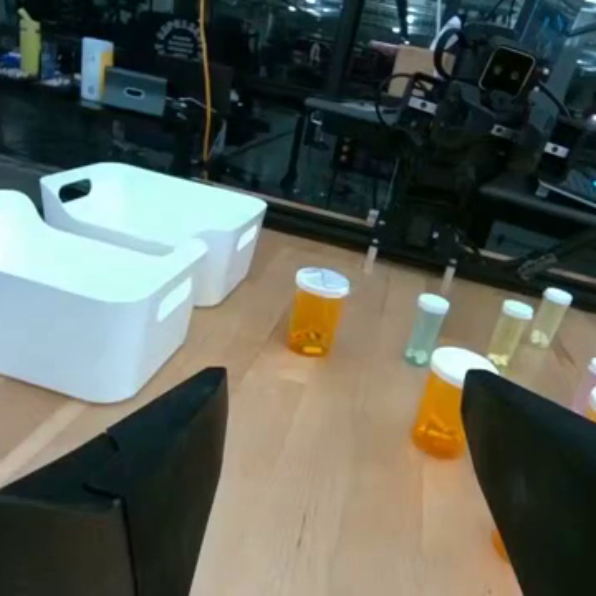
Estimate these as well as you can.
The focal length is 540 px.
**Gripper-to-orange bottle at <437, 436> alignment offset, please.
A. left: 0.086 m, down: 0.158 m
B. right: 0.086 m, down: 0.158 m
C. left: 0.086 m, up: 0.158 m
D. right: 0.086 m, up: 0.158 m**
B

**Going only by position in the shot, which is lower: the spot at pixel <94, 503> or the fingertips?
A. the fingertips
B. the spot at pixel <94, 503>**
B

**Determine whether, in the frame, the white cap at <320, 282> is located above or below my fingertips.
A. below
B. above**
B

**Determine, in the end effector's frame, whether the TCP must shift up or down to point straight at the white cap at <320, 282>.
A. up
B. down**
B

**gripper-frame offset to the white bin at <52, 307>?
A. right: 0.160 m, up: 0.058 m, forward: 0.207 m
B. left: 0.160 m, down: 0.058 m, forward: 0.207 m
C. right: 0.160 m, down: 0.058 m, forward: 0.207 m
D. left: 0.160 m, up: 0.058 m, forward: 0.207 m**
B

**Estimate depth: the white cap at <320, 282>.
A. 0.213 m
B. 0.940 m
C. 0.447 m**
C

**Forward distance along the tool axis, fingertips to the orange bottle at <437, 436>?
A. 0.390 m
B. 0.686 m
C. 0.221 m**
C

